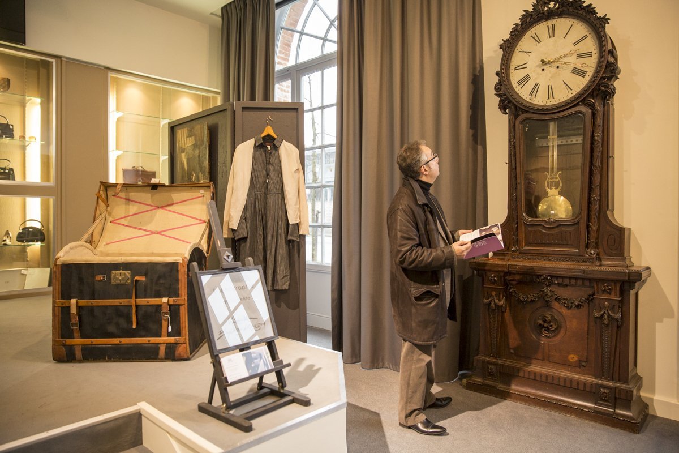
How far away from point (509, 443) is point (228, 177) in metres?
2.49

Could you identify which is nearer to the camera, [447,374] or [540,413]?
[540,413]

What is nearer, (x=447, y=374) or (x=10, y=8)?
(x=447, y=374)

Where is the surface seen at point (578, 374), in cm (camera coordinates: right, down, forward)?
(127, 79, 240)

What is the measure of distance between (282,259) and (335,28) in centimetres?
254

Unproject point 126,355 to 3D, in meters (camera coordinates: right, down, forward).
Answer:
(-0.96, 0.58, 2.04)

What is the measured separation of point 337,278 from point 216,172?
50.9 inches

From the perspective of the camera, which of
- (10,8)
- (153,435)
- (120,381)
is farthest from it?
(10,8)

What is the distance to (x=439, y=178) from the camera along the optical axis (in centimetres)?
303

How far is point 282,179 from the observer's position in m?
3.10

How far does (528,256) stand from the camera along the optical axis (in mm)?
2594

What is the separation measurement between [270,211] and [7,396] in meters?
1.75

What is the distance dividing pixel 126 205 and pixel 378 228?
5.50 feet

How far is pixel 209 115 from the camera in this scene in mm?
3605

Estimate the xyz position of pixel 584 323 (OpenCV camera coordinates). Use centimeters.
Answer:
(131, 51, 240)

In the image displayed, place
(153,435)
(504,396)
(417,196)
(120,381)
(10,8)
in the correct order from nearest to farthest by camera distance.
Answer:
(153,435) → (120,381) → (417,196) → (504,396) → (10,8)

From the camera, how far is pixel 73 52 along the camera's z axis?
4.14 m

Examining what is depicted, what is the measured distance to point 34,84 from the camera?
402cm

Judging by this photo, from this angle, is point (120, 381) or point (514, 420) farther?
point (514, 420)

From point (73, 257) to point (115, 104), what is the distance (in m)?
3.03

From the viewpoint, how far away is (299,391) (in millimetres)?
1581

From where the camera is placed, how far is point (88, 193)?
14.0ft

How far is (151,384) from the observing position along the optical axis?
5.71ft
